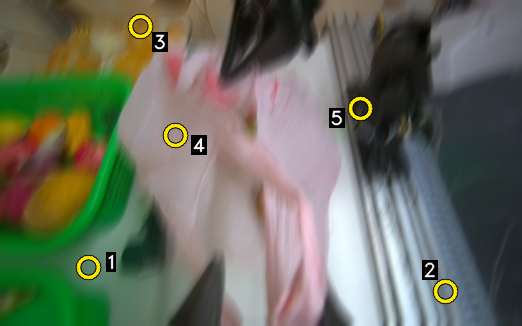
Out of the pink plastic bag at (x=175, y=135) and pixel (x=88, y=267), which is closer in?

pink plastic bag at (x=175, y=135)

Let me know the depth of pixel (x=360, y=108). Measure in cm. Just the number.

34.4

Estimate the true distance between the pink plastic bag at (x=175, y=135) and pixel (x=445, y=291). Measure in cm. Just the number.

38.4

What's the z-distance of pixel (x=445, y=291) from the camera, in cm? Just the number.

23.9

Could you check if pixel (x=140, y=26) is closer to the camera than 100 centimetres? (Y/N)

Y

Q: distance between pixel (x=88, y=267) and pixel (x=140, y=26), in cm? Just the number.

50.5

